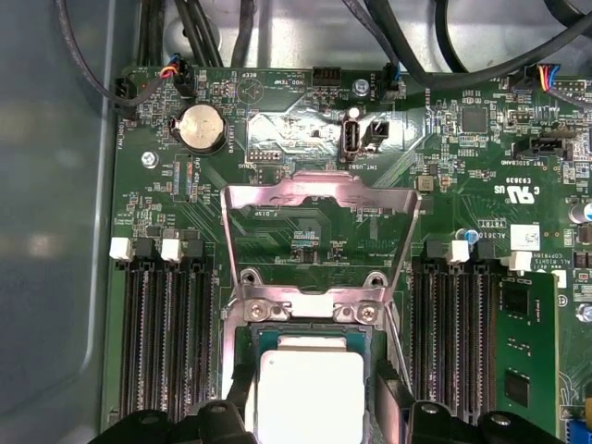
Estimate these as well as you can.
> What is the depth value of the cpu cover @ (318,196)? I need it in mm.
Looks like 162 millimeters.
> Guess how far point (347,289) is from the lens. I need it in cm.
I'd estimate 15.7 centimeters.
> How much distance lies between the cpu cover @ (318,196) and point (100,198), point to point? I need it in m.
Around 0.094 meters.
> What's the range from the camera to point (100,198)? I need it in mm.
Depth: 157 millimeters.
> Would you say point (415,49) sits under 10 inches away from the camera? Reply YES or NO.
YES
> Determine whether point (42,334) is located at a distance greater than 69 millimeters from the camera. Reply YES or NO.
YES
